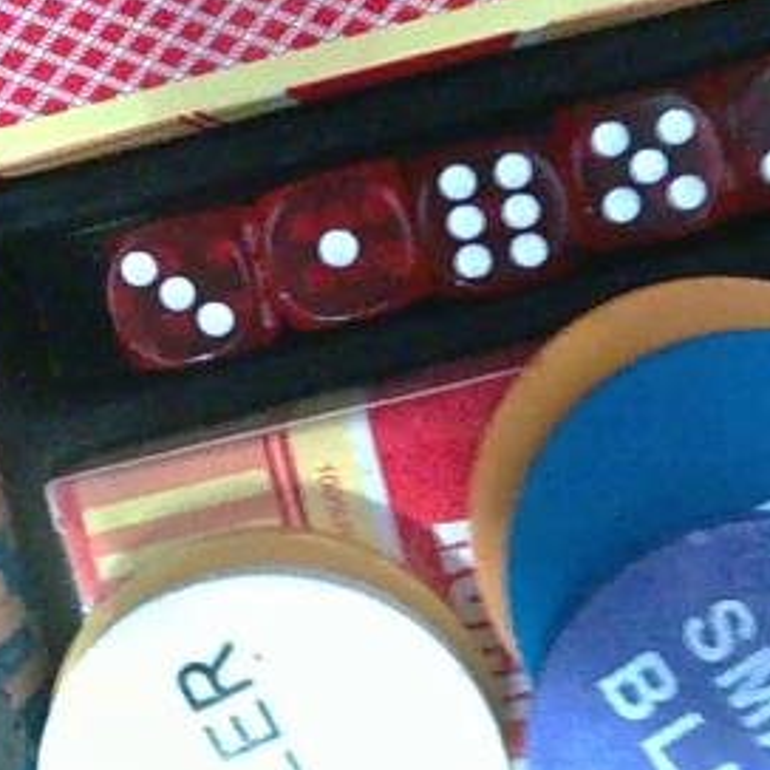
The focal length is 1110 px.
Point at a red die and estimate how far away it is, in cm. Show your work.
Pixel: (188, 298)
Opposite edges: (112, 309), (255, 274)
Span in pixels = sqrt((255 - 112)**2 + (309 - 274)**2) = 147 px
True span ~ 1.6 cm
Distance = focal length * true span / span in pixels = 1110 * 1.6 / 147 = 12.1 cm
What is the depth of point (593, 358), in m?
0.109
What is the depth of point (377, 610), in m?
0.110
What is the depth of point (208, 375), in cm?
12.3
